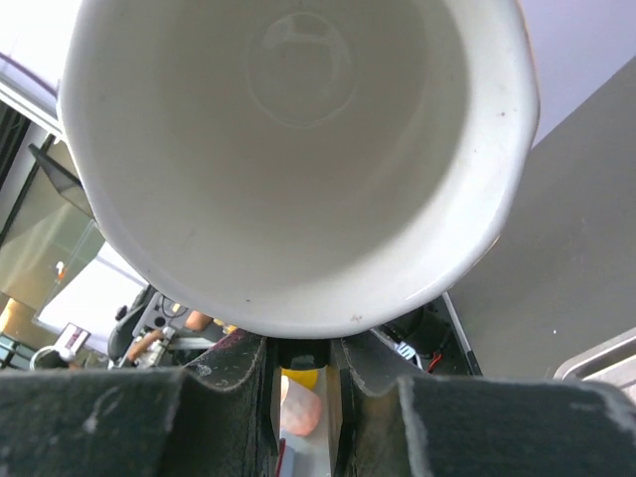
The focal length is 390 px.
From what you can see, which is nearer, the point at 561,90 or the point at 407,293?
the point at 407,293

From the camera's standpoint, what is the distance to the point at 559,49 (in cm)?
65.8

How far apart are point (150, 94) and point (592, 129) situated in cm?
70.5

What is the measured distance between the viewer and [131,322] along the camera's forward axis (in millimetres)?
661

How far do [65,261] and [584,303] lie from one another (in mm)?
3964

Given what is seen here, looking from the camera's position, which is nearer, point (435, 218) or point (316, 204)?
point (435, 218)

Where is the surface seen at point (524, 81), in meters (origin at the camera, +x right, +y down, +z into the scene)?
(0.044, -0.034, 0.082)

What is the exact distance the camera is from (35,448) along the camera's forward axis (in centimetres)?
3.0

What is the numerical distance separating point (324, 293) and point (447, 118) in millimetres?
58

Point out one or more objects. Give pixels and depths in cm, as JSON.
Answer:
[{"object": "mug", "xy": [297, 150], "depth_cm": 13.4}]

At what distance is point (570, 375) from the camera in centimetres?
40.6

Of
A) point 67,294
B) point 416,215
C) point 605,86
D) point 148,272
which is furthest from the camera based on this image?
point 67,294

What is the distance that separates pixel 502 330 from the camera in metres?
0.525

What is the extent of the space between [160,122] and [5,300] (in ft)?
14.615

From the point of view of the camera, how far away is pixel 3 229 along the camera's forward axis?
3400mm

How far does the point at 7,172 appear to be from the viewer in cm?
335.8

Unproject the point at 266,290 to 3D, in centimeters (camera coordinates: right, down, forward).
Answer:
(-1.4, 1.3, 10.5)

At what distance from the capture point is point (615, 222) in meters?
0.478
